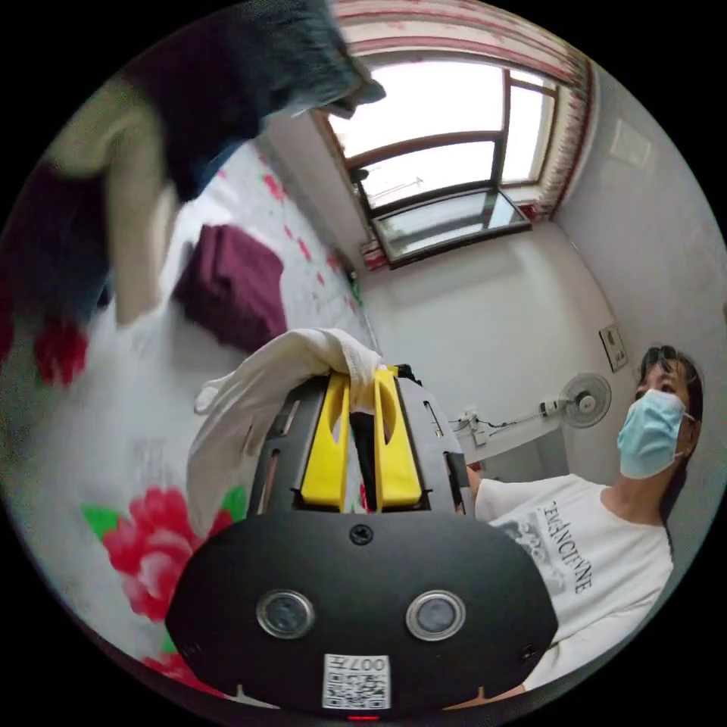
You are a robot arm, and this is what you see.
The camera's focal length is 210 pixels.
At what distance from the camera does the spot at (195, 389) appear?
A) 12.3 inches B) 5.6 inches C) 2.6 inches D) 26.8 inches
A) 12.3 inches
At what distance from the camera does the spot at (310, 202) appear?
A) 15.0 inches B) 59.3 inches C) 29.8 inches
B) 59.3 inches
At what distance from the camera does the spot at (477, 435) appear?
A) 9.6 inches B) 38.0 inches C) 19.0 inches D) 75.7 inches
D) 75.7 inches
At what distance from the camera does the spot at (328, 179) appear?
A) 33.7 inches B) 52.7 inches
B) 52.7 inches
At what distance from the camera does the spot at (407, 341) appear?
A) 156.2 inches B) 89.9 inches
B) 89.9 inches
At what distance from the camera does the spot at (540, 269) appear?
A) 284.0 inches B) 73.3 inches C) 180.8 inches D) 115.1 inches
B) 73.3 inches
